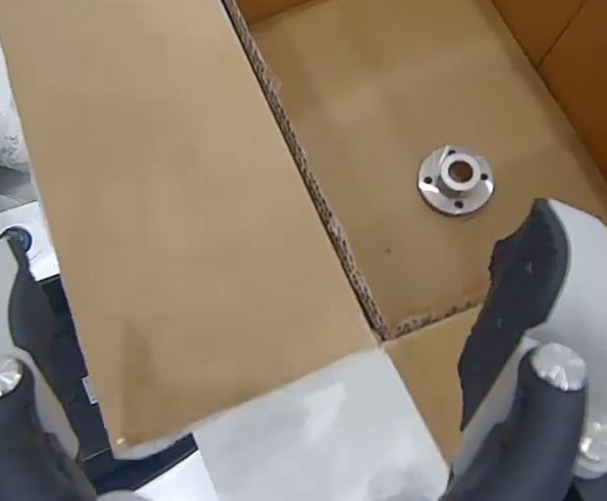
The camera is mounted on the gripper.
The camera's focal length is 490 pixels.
Could you work out the distance between the point at <390, 186> and the point at <366, 241>? Give it in inches.
1.9

Could you work out the distance between the point at <152, 472> and the point at <359, 72>? Give it in inches.
21.9

Could you work out the distance between the point at <591, 98> and the point at <508, 193>? Give it in inches.
3.6

If you measured from the camera, would the point at <152, 472> or the point at <390, 186> be closer?
point at <390, 186>

Along the viewing direction, how far away is the point at <508, 193>? Give it in inches.
15.1

From where this photo was taken, how far away is the point at <66, 484>? Give it in inches.
2.6

